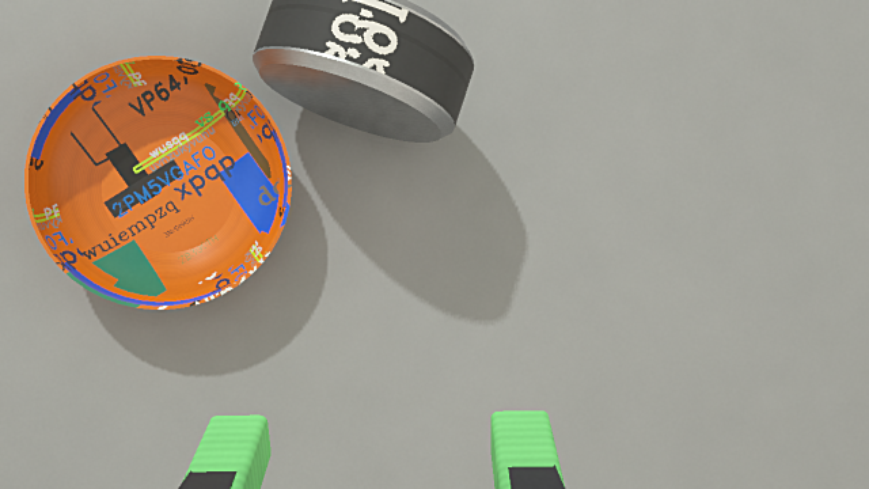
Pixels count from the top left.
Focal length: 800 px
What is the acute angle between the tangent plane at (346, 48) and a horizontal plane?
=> 13 deg.
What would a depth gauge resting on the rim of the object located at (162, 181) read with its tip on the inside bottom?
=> 25 millimeters.
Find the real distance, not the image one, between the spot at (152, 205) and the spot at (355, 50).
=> 123 millimeters.
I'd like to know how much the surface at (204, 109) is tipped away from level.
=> 34 deg.
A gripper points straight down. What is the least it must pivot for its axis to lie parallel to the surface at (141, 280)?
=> 50 deg.
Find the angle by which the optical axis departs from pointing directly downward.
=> 12 deg.
